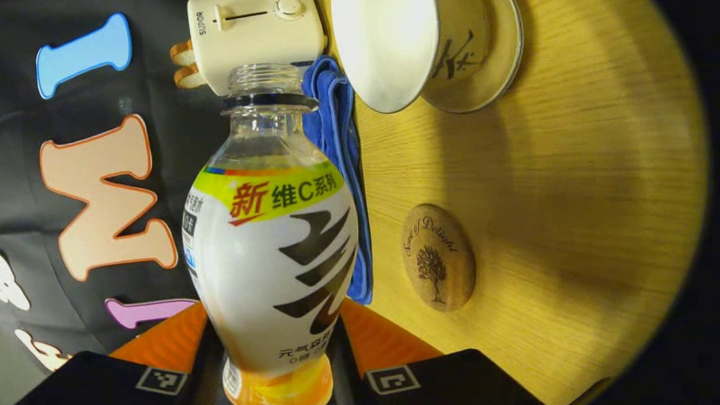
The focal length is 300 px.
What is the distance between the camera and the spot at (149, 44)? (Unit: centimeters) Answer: 43.4 cm.
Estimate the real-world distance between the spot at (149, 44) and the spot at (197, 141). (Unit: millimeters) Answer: 303 mm.
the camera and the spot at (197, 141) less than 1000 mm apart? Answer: Yes.
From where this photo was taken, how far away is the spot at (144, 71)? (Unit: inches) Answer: 17.9 in.
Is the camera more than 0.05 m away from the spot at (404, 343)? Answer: Yes.
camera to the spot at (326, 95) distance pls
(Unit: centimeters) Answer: 32.5 cm.
